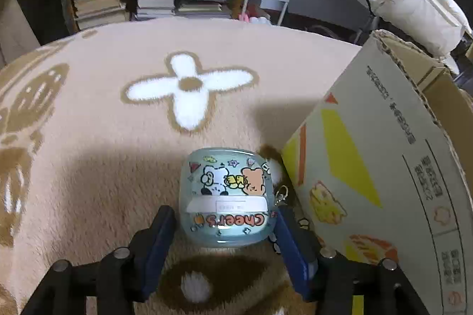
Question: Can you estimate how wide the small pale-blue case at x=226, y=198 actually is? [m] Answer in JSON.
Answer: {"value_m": 0.05}

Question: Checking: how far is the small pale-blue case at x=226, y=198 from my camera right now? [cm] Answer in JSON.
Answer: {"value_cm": 11}

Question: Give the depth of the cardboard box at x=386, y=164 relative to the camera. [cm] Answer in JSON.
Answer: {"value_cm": 7}

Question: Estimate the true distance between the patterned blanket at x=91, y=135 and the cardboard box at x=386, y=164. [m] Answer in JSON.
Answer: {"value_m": 0.18}

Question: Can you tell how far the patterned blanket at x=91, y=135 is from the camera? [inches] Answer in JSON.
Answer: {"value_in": 6}

